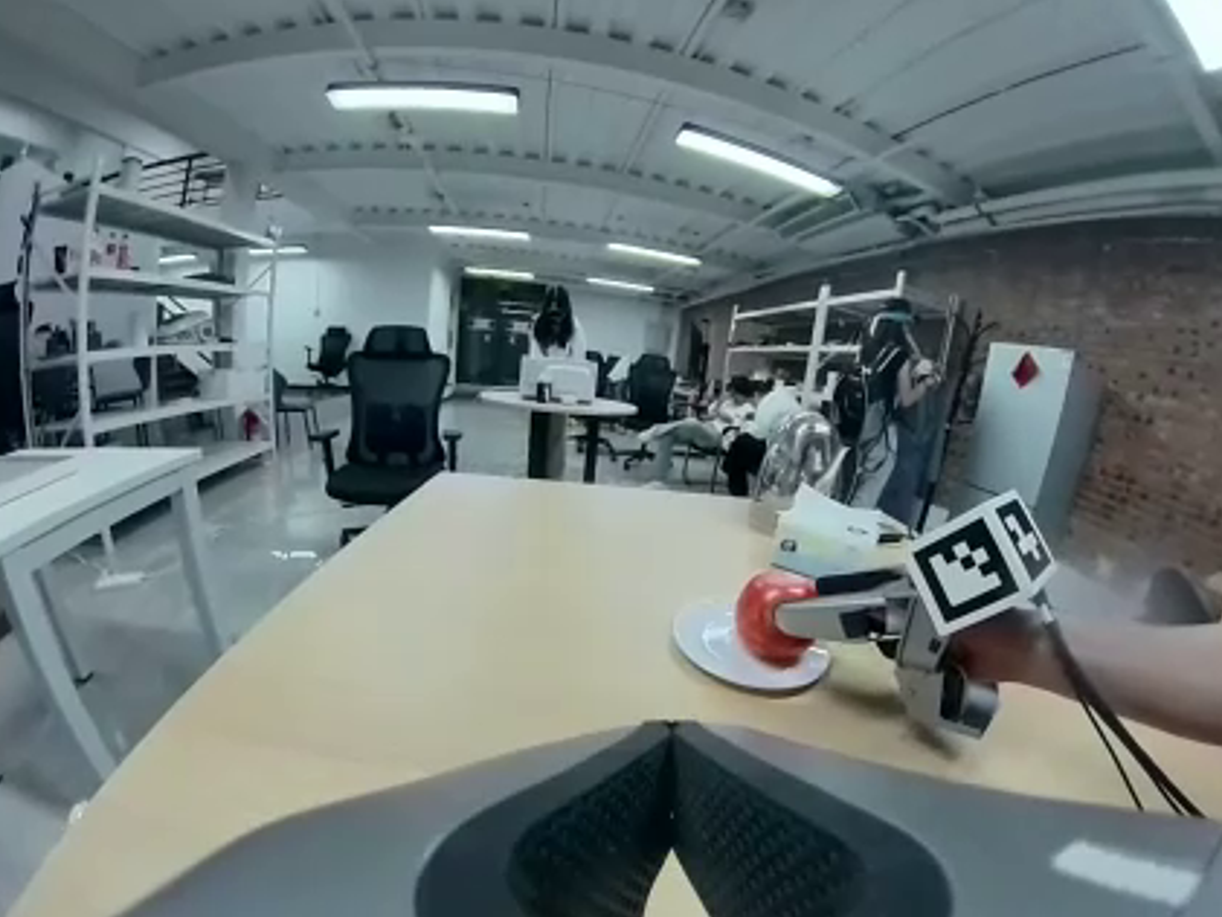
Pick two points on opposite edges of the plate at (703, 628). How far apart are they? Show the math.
Real size ≈ 13.9 cm
Opposite edges: (675, 619), (814, 684)
Apparent size = √((814 − 675)² + (684 − 619)²) = 153 px
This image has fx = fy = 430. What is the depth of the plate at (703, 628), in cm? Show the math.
Depth = focal length × real size / apparent size = 430 × 13.9 / 153 = 39.1 cm
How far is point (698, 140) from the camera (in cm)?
206.4
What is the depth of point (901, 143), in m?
1.995
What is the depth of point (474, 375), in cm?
516.8
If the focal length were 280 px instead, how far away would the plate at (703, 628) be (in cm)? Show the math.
Depth = focal length × real size / apparent size = 280 × 13.9 / 153 = 25.4 cm
